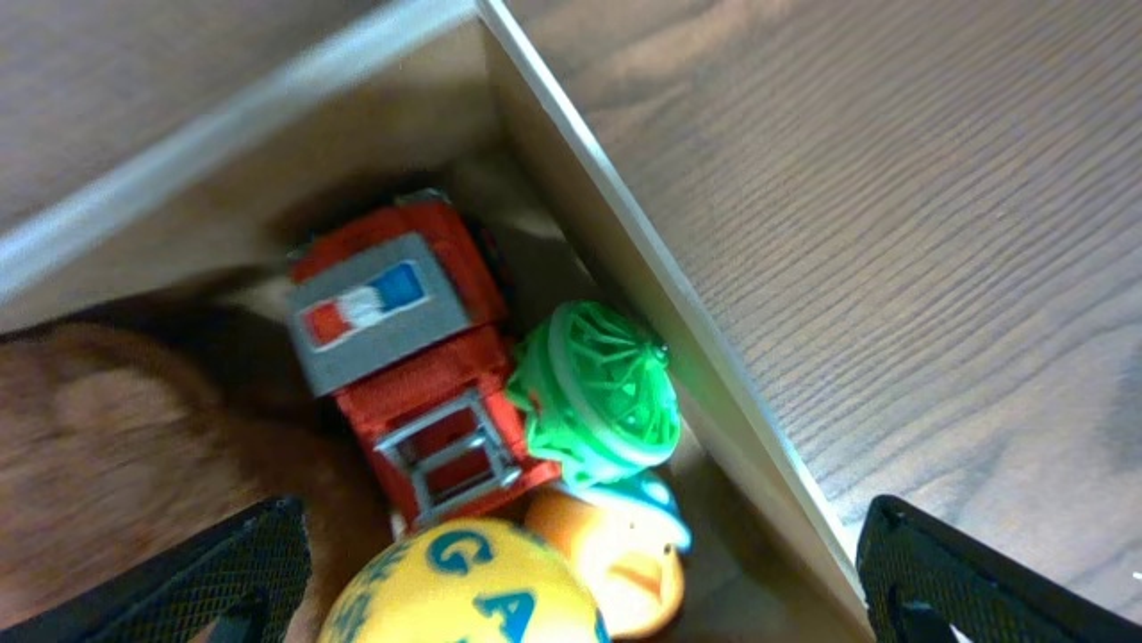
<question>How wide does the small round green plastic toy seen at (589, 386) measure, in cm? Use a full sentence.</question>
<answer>The width of the small round green plastic toy seen at (589, 386) is 3.9 cm.</answer>
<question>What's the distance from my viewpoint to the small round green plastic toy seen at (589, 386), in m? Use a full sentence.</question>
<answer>The small round green plastic toy seen at (589, 386) lies at roughly 0.143 m from the camera.</answer>
